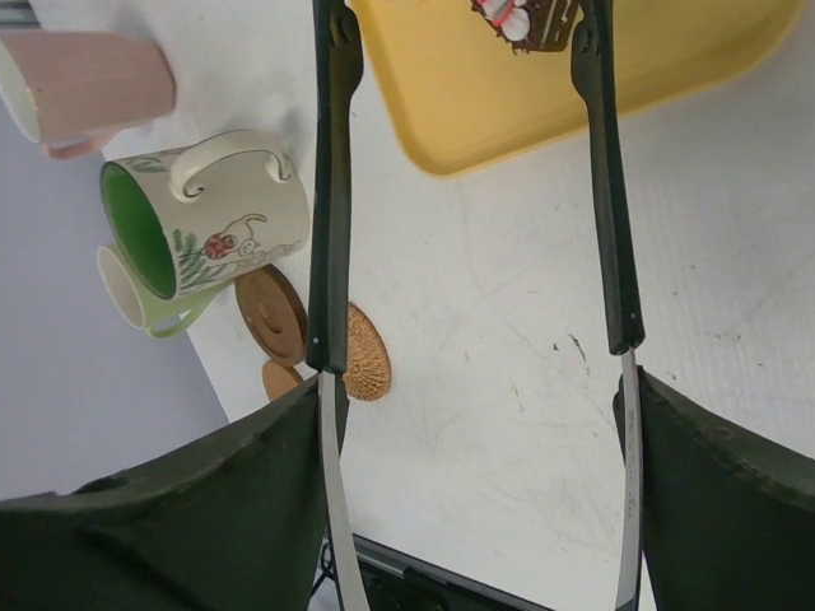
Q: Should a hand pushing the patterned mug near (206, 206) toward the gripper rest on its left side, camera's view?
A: Yes
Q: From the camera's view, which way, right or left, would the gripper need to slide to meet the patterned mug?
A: Left
